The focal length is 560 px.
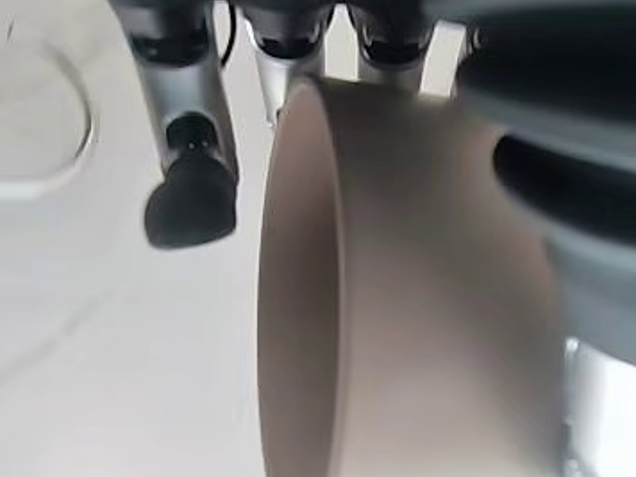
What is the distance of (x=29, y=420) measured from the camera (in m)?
0.69

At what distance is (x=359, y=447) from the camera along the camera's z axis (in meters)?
0.08

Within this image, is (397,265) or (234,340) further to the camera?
(234,340)

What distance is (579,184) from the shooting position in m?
0.06

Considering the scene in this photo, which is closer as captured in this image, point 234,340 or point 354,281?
point 354,281

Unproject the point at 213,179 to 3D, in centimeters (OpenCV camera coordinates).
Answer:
(-2.3, -1.3, 12.9)

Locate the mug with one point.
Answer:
(395, 351)

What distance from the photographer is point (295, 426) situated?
150mm

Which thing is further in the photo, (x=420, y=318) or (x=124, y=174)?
(x=124, y=174)

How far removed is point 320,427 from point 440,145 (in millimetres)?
85

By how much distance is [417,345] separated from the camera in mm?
86

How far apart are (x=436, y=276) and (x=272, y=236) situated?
0.08 meters

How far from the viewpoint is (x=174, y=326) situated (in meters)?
0.80

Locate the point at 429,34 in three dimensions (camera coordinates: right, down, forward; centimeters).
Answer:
(2.5, -4.5, 12.5)

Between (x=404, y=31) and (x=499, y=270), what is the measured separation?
0.187 ft

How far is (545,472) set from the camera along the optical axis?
0.305 feet

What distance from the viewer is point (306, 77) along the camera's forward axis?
0.385 ft

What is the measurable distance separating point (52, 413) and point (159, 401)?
0.12m
